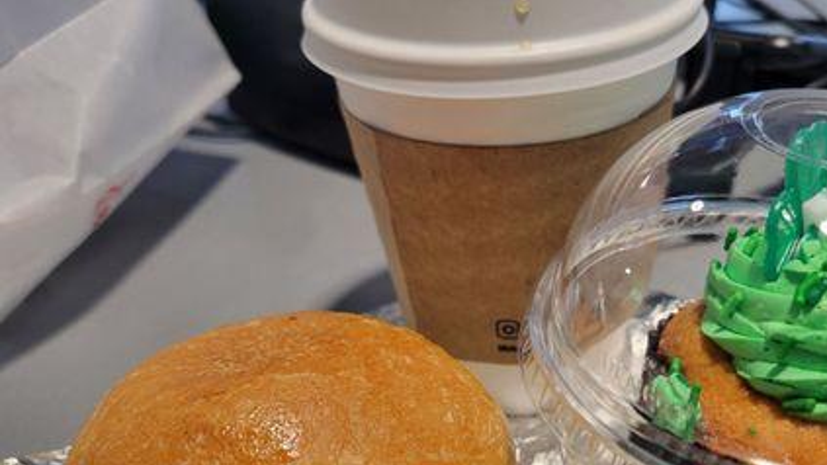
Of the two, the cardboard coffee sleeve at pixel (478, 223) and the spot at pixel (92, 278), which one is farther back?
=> the spot at pixel (92, 278)
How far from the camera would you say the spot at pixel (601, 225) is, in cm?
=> 34.6 centimetres
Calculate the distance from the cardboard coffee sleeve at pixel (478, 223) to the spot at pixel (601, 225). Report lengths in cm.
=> 3.1 centimetres
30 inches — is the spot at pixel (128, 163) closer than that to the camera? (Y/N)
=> Y
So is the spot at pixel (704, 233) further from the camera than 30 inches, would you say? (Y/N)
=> N
